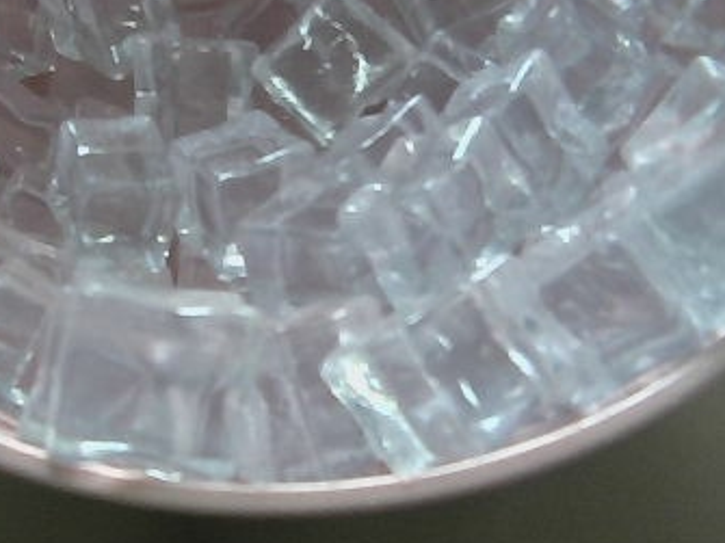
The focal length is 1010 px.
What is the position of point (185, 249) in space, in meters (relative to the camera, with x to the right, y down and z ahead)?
(-0.033, -0.004, 0.184)

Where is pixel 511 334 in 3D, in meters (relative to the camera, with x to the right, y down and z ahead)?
(0.021, 0.009, 0.148)

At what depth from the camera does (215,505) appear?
122mm

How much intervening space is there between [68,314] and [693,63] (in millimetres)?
111

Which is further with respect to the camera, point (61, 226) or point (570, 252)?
point (61, 226)

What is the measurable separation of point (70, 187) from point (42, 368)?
0.05 meters

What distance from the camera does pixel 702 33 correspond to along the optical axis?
184mm

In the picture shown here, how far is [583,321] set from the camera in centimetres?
14.6

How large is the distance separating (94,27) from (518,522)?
0.14 m

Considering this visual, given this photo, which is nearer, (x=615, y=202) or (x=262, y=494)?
(x=262, y=494)

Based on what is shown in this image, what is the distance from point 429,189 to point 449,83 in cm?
4.0

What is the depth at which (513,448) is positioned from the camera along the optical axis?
0.428 ft

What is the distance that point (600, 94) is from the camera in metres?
0.18

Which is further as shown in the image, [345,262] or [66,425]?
[345,262]

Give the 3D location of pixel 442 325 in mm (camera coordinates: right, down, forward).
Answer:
(12, 8, 152)

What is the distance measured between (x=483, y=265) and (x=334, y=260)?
2.5 centimetres

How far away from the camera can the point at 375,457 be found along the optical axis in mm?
138

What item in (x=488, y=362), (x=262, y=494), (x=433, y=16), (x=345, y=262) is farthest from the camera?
(x=433, y=16)

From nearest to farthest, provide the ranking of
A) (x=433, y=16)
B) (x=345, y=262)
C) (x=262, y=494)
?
(x=262, y=494) → (x=345, y=262) → (x=433, y=16)

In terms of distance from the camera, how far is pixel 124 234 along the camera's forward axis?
0.18 m

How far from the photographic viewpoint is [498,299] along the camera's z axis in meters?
0.15

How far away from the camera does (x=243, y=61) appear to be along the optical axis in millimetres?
211

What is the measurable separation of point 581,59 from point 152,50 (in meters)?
0.09
